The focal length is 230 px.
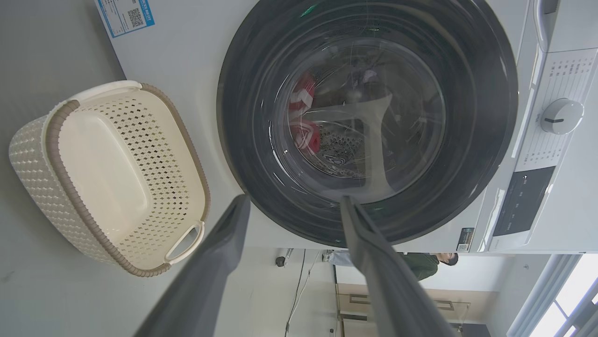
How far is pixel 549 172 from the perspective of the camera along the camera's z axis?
0.346m

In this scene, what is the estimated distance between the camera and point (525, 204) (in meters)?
0.377

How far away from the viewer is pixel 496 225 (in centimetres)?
40.4

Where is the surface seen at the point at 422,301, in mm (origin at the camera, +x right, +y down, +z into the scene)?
(30, 29, 54)

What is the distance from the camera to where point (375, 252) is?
0.067 m

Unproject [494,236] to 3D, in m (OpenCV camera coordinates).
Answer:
(0.368, 0.102, 0.416)

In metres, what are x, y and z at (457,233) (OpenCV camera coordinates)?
(0.303, 0.098, 0.426)

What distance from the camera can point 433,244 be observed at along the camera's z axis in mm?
453

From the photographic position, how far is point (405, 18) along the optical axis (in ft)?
0.979

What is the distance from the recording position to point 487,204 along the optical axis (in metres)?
0.387

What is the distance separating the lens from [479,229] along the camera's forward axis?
41.3 centimetres

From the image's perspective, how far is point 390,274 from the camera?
0.199ft
